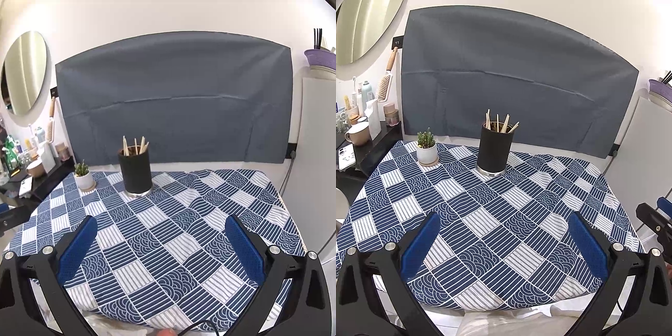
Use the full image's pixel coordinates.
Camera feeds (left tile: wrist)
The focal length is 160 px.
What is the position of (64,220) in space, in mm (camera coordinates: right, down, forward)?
(-365, 186, 453)

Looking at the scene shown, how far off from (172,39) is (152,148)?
20.12 inches

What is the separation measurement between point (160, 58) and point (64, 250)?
684 millimetres

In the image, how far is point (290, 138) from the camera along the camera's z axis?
0.64 m

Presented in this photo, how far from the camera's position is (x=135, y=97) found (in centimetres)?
63.0

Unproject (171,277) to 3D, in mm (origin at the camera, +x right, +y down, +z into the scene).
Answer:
(11, 248, 299)

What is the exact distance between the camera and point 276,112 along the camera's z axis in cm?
58.4

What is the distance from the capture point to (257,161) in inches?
28.17

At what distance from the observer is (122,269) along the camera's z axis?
0.32 metres

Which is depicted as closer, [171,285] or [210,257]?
[171,285]

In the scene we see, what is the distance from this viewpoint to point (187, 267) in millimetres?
320

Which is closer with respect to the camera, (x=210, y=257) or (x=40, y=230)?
(x=210, y=257)

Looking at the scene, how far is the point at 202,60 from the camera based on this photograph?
1.729 feet

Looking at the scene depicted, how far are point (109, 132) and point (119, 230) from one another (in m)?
0.48

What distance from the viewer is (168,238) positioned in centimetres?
40.3

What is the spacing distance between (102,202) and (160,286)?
1.241 feet

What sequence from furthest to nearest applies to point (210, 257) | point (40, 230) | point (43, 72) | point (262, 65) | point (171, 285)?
1. point (43, 72)
2. point (262, 65)
3. point (40, 230)
4. point (210, 257)
5. point (171, 285)

